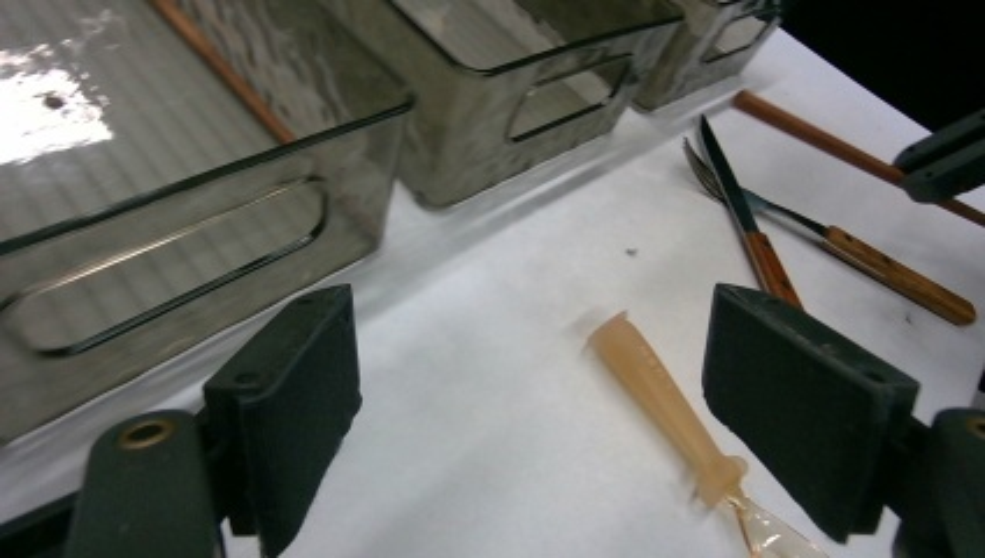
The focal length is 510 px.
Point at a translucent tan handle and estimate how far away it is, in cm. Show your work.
Pixel: (630, 359)
Edges: (608, 321), (732, 495)
Size in the image = sqrt((732 - 608)^2 + (495 - 321)^2) = 214 px
Physical size ≈ 8.0 cm
Distance = focal length * physical size / size in the image = 510 * 8.0 / 214 = 19.1 cm
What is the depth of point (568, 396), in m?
0.203
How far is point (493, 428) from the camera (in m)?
0.187
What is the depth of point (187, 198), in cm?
12.0
